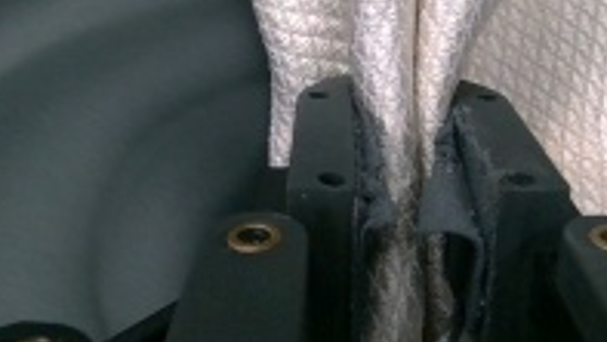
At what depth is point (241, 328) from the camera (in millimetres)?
62

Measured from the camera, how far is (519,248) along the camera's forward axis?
0.078m

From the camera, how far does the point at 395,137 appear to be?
97 mm

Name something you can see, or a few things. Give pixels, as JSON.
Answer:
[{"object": "cloth", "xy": [596, 23]}]

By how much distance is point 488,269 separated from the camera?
0.265 feet

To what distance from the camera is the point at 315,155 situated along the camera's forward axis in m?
0.086

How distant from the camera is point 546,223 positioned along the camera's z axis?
3.03 inches

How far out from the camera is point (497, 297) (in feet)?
0.263

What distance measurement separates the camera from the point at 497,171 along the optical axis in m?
0.080
